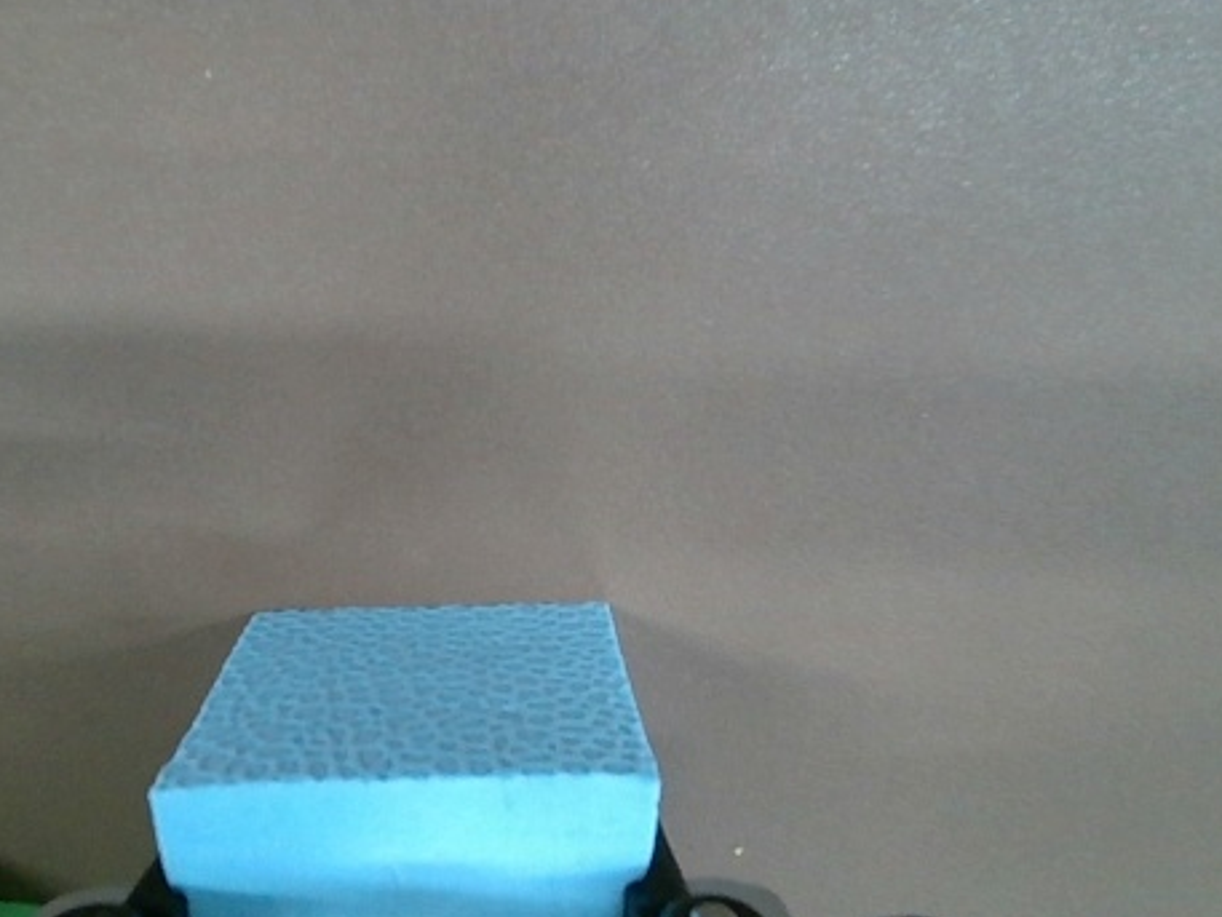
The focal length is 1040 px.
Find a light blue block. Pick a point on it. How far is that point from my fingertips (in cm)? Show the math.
Where the fingertips would meet: at (425, 822), depth ≈ 16.4 cm
Light blue block: at (407, 800), depth ≈ 12.0 cm
Ahead = object depth − fingertip depth = 12.0 − 16.4 = -4.4 cm
Right of the fingertips ≈ 0.1 cm
Down from the fingertips ≈ -1.9 cm
Straight-line distance = √(ahead² + right² + down²) = √((-4.4)² + 0.1² + (-1.9)²) = 4.8 cm
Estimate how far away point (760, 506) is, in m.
0.170
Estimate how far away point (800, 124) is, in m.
0.158
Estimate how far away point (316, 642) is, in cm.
16.0
